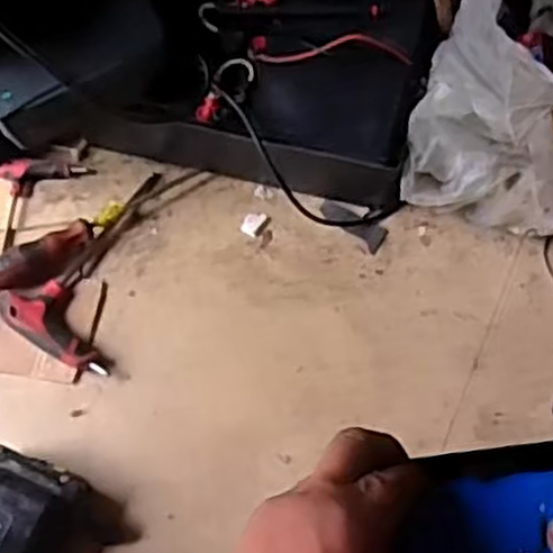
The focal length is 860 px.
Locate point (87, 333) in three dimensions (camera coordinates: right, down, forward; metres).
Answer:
(-0.176, 0.053, 0.809)

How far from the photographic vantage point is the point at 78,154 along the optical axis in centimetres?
89.4

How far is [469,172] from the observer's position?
75.3 centimetres

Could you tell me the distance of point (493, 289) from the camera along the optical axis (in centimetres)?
78.2

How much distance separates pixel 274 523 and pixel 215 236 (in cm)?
49.3

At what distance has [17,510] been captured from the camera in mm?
677

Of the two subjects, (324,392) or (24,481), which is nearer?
(24,481)

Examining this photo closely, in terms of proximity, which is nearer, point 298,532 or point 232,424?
point 298,532

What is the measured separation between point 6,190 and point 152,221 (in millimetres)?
149

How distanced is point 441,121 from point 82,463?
1.394 feet

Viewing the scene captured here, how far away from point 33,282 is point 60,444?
0.156 m

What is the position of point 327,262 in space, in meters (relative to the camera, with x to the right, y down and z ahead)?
(0.049, -0.013, 0.817)

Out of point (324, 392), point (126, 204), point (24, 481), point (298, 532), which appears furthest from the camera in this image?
point (126, 204)

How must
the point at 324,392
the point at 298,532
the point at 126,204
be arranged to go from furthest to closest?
the point at 126,204 > the point at 324,392 > the point at 298,532

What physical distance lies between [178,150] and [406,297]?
0.275 meters

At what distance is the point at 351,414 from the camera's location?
757 mm

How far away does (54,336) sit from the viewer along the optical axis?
778 millimetres

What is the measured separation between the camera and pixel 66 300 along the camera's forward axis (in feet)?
2.691

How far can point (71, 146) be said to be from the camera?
89.6 centimetres

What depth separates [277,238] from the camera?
32.76 inches

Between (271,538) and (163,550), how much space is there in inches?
14.99

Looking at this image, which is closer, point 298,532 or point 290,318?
point 298,532

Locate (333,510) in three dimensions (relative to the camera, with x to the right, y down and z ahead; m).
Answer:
(0.024, 0.101, 0.364)
